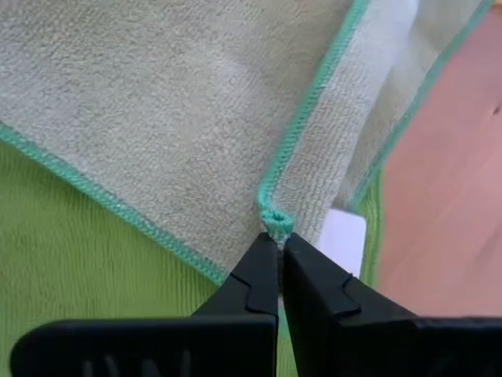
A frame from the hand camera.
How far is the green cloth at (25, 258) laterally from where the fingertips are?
10.9 cm to the left.
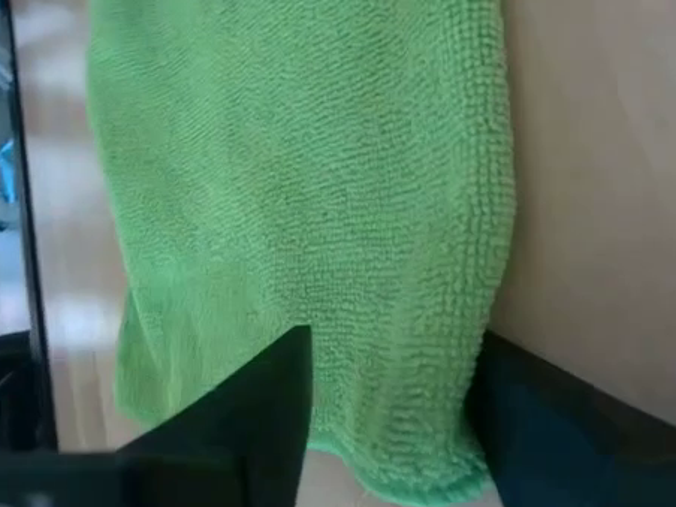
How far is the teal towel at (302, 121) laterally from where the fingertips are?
2.4 cm to the left.
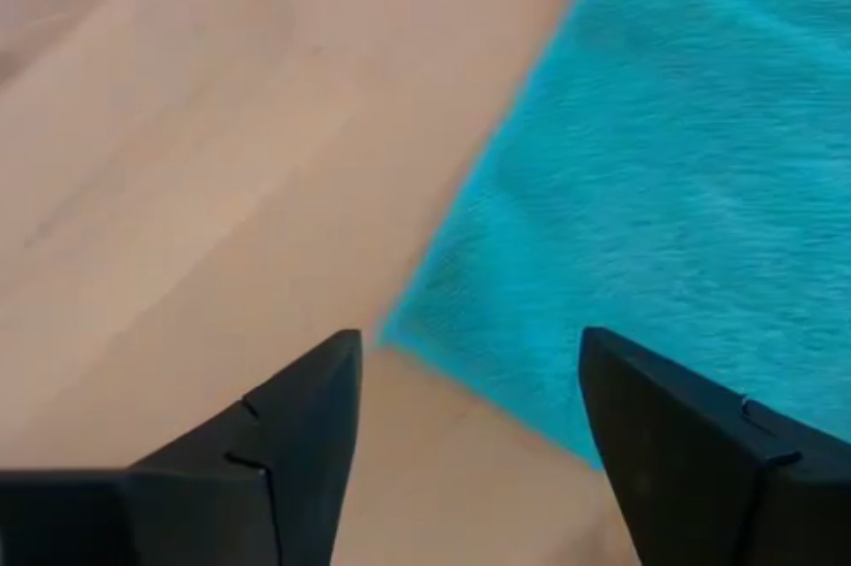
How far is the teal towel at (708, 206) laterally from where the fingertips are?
8.1 cm to the right.
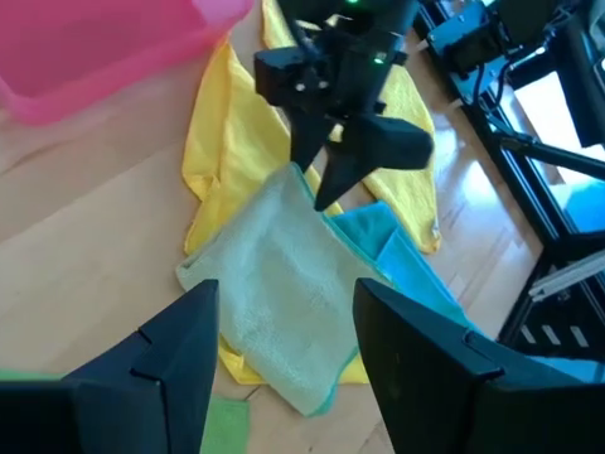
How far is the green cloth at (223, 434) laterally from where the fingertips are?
3.1 cm to the left.
